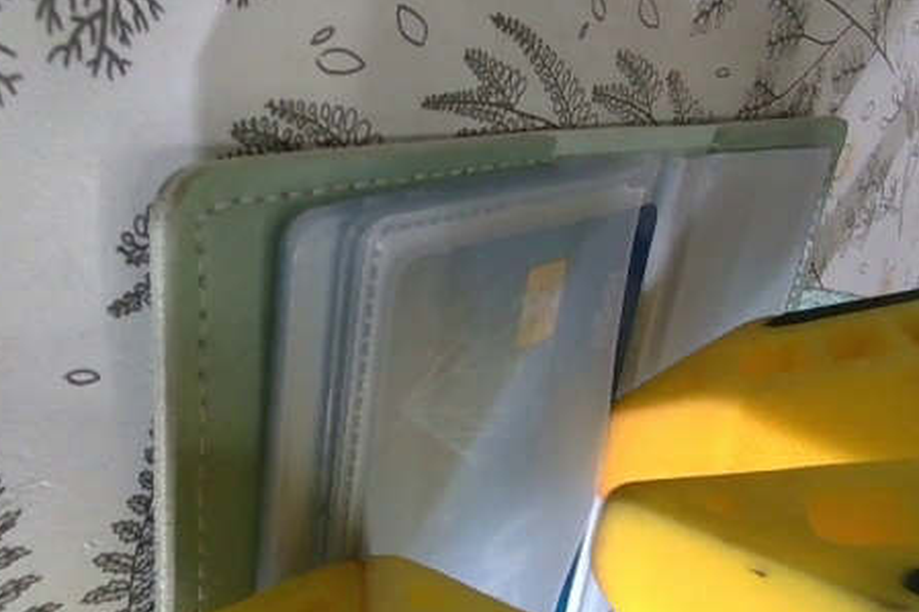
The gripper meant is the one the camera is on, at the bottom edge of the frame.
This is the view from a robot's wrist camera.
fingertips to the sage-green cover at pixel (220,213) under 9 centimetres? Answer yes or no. yes
